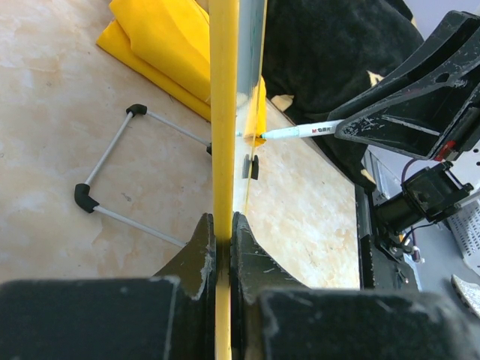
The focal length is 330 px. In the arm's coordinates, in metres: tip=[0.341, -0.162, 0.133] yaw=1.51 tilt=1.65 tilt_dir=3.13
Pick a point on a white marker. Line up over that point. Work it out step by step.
White marker: at (317, 129)
Going straight down, the gripper lands at: (124, 318)
Error right in the picture ≈ 0.078 m
Error up in the picture ≈ 0.116 m
Picture right, in the arm's axes = (cos(yaw), sin(yaw)) = (cos(1.51), sin(1.51)) = (0.061, 0.998)
Picture up, in the arm's axes = (-sin(yaw), cos(yaw)) = (-0.998, 0.061)
Move = error right × picture right + error up × picture up = 0.078 × (0.061, 0.998) + 0.116 × (-0.998, 0.061) = (-0.111, 0.085) m
New position = tip + move = (0.341, -0.162) + (-0.111, 0.085) = (0.230, -0.077) m
Distance to move = √((-0.111)² + 0.085²) = 0.140 m
Lined up already (within 0.02 m)? 0.140 ≥ 0.02, so no
